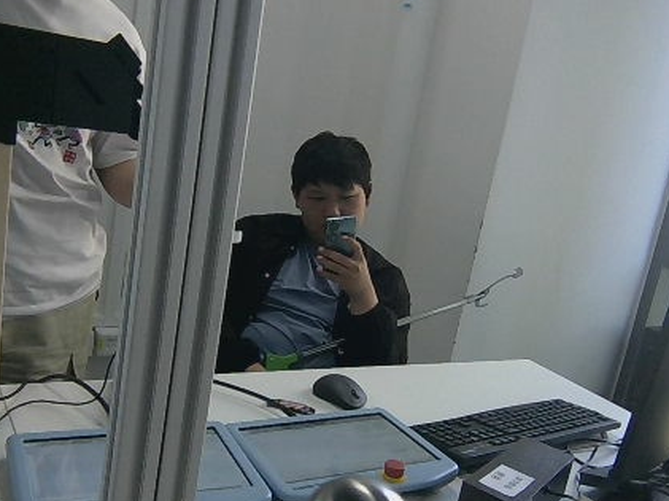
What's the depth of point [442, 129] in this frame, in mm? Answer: 2485 millimetres
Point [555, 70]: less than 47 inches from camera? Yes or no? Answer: no
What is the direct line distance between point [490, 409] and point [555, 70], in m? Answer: 1.36 metres
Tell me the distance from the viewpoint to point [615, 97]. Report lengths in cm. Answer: 257 centimetres
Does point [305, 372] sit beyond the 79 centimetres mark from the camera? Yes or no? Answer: yes
